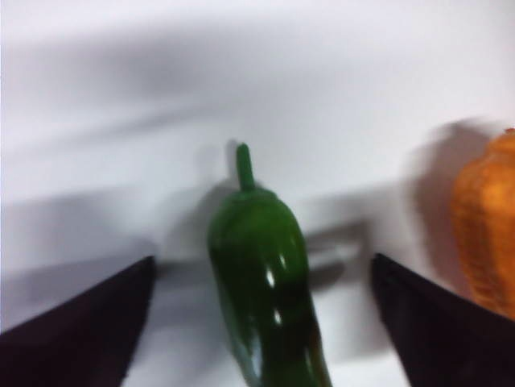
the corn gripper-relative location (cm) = right by 6.9, then up by 2.3, then back by 1.2
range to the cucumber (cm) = 10.9
